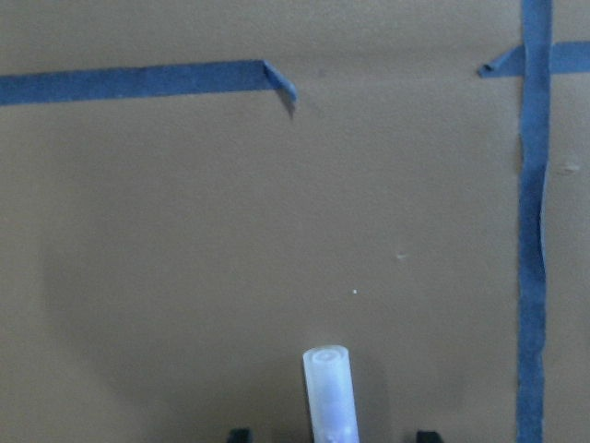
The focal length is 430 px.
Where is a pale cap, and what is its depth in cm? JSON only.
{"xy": [329, 392], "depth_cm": 14.5}
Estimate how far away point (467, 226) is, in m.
0.149
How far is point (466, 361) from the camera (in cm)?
15.4
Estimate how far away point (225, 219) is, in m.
0.150
